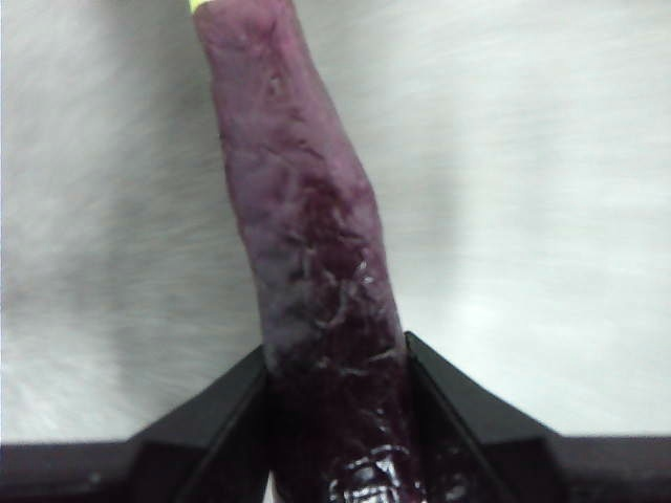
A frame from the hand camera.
line length the glossy purple eggplant located at (308, 263) to the spot at pixel (572, 23): 14.9 cm
the glossy purple eggplant located at (308, 263) distance from viewpoint: 9.7 cm
depth of the spot at pixel (425, 206): 16.9 cm
